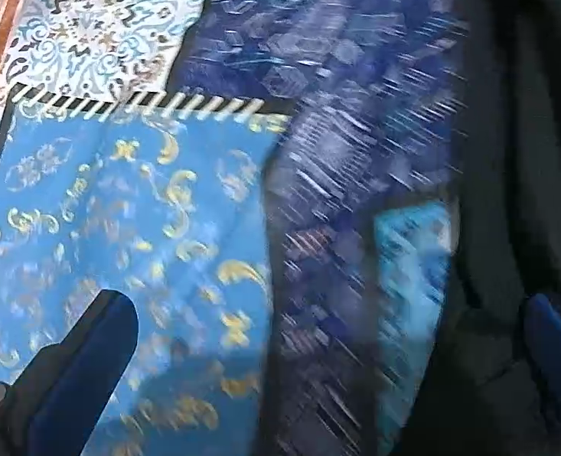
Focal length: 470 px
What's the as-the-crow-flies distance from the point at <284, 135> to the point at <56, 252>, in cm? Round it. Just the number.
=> 13
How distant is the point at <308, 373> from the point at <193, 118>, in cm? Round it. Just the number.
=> 13
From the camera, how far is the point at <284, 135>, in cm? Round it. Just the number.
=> 19
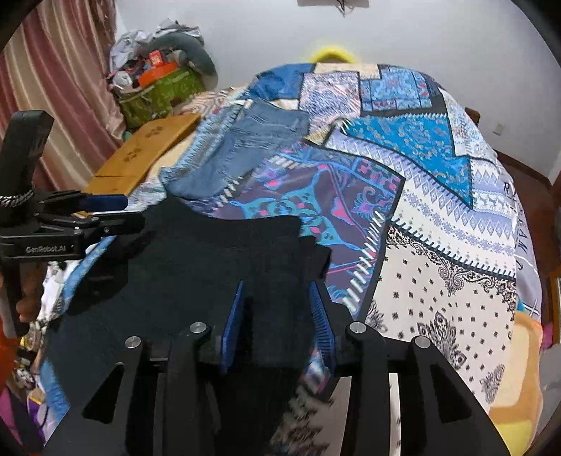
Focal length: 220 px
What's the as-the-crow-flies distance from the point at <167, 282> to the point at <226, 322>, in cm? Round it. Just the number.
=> 10
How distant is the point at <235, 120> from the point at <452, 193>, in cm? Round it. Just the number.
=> 50
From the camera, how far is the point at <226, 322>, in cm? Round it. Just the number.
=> 8
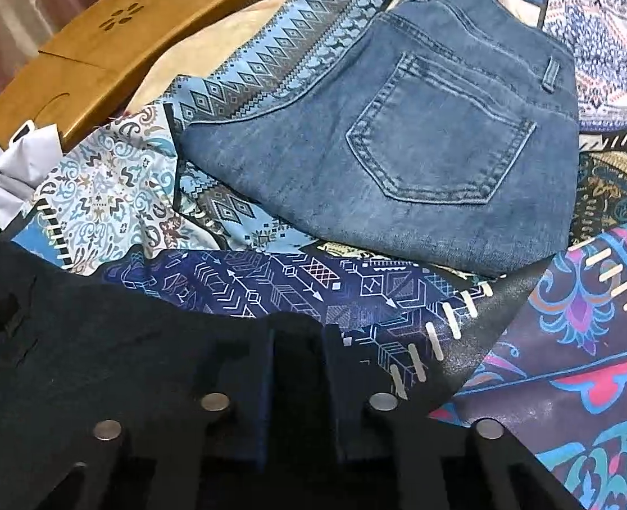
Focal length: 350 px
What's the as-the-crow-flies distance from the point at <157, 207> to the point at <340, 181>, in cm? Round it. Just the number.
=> 12
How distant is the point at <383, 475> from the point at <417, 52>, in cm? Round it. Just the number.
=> 29
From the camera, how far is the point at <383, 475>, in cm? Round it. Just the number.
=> 6
